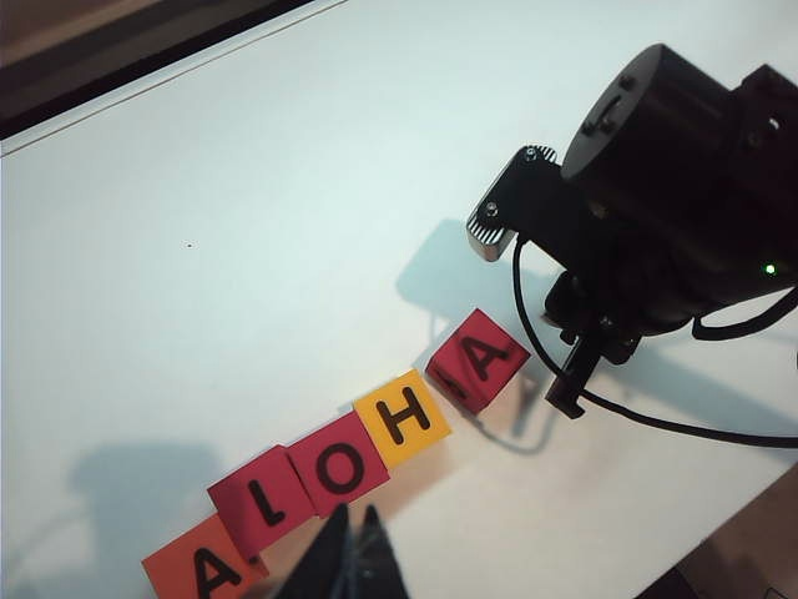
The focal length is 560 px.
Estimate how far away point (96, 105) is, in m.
0.49
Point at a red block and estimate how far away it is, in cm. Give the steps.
Position in the image: (337, 461)
Opposite edges: (303, 483), (373, 445)
Span in the image = √((373 − 303)² + (483 − 445)²) = 80 px
True span ≈ 5.0 cm
Distance = focal length × true span / span in the image = 560 × 5.0 / 80 = 35.0 cm
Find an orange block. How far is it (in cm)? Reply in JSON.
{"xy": [201, 567], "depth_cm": 34.6}
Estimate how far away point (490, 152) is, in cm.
50.2
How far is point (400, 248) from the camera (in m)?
0.47
